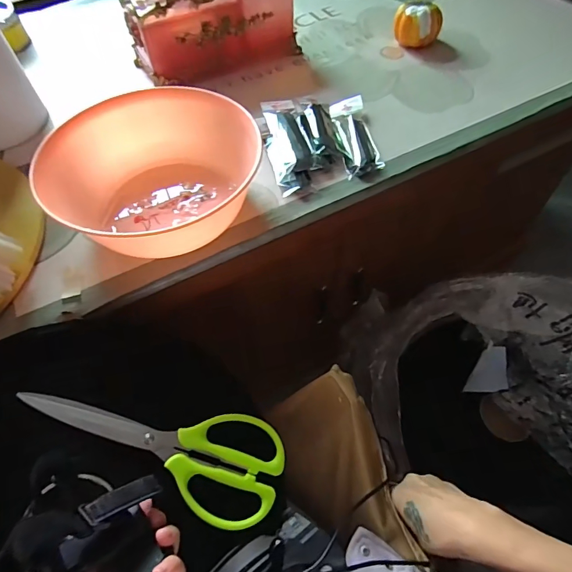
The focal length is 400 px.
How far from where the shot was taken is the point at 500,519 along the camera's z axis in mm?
329

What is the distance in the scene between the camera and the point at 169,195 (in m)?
0.51

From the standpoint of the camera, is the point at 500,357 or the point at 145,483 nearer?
the point at 145,483

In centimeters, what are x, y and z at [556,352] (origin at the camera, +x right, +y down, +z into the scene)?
(42.4, 10.4, 62.3)

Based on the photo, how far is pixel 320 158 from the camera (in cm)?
52.6

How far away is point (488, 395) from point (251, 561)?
1.617 ft

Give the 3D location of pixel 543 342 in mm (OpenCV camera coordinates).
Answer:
(413, 91, 636)

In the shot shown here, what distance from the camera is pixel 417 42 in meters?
0.68

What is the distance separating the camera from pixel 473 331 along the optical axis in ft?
2.19

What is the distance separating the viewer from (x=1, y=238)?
0.42 metres

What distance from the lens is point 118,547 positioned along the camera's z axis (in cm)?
28.8

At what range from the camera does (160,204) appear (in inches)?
19.92

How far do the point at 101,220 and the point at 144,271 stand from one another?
0.09 m

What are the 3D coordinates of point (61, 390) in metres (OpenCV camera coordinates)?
(-0.231, 0.108, 0.410)

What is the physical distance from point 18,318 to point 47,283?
0.05 metres

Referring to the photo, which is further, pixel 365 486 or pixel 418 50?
pixel 418 50

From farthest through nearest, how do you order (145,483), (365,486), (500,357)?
(500,357)
(365,486)
(145,483)

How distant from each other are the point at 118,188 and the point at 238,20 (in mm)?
357

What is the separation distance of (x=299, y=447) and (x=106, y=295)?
0.28 metres

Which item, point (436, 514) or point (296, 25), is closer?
point (436, 514)

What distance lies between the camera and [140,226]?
0.48 m

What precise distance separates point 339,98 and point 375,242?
24.4cm

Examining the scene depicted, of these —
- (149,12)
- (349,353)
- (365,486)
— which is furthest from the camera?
(349,353)
